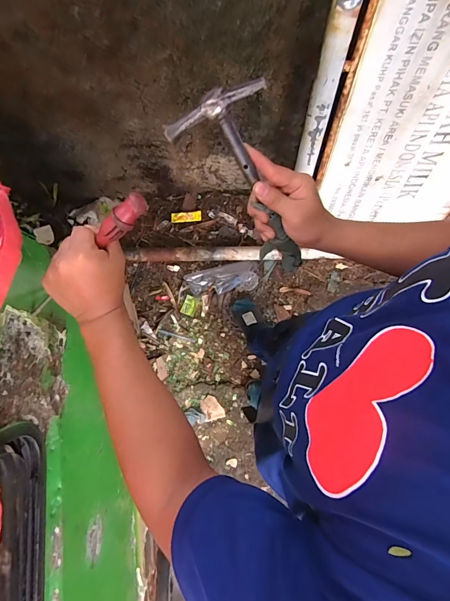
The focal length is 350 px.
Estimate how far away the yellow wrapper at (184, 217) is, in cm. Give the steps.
Opposite edges: (170, 219), (201, 216)
Actual size ≈ 13.2 cm
Size in pixels = √((201 − 170)² + (219 − 216)²) = 31 px
Depth = focal length × actual size ÷ size in pixels = 350 × 13.2 ÷ 31 = 149.0 cm
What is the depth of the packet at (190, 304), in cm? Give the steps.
Opposite edges: (193, 296), (186, 316)
Actual size ≈ 8.7 cm
Size in pixels = √((193 − 186)² + (316 − 296)²) = 21 px
Depth = focal length × actual size ÷ size in pixels = 350 × 8.7 ÷ 21 = 145.0 cm
